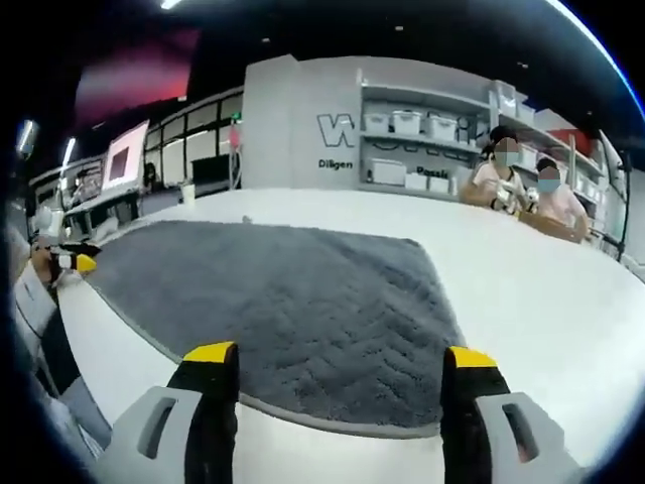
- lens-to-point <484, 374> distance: 0.06 metres
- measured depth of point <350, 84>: 2.19 metres
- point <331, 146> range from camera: 2.58 metres
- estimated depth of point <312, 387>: 0.11 metres
